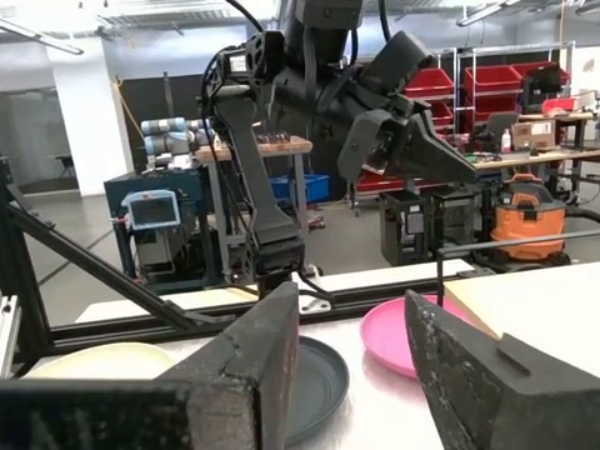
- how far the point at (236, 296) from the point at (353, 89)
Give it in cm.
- Somewhere around 45.9 cm.
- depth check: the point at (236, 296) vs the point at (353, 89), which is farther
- The point at (236, 296), by depth.
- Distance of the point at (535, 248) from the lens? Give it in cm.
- About 266.2 cm from the camera.
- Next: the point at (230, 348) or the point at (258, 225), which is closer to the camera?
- The point at (230, 348) is closer.
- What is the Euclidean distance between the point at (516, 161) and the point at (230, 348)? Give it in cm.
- approx 321.4 cm
